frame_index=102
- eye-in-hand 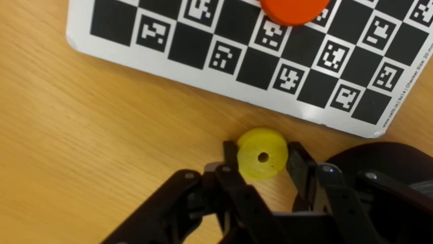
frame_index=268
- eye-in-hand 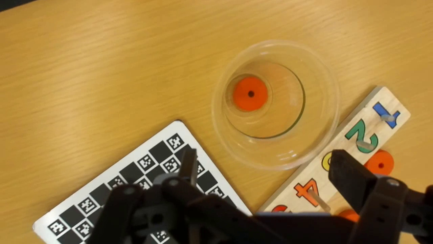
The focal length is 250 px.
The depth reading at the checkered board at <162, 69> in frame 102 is 5 inches.
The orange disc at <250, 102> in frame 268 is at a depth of 11 inches.
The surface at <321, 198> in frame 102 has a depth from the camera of 4 inches.
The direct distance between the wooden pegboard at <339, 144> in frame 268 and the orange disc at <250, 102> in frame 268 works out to 5 inches.
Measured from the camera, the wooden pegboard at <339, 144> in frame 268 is 11 inches away.
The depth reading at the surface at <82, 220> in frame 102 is 8 inches.
